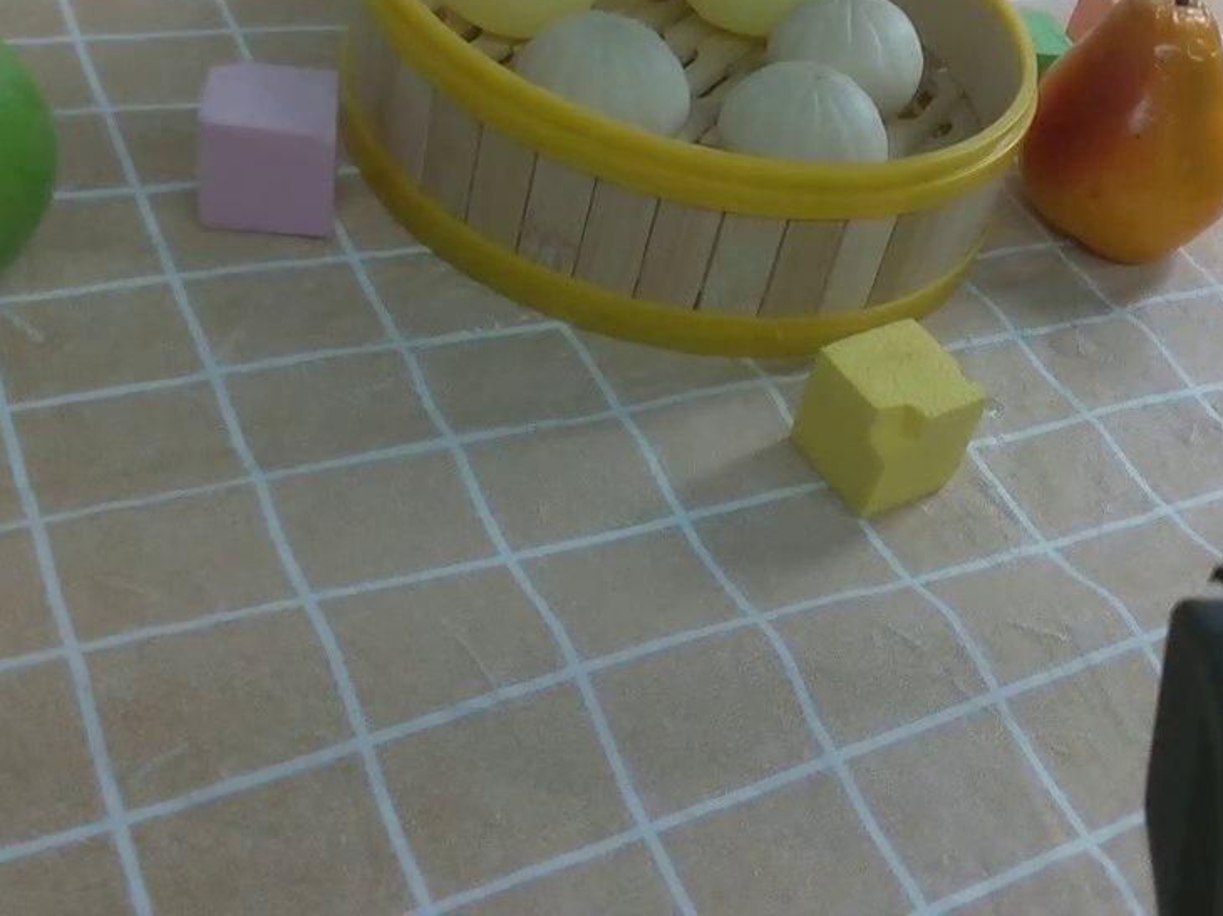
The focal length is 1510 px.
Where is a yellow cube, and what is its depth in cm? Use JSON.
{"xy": [888, 416], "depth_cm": 39.0}
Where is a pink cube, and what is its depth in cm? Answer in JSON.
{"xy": [268, 149], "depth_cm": 41.1}
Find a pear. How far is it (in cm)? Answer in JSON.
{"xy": [1131, 128], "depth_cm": 49.9}
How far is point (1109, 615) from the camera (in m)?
0.405
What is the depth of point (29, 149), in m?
0.357
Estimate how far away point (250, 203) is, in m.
0.420
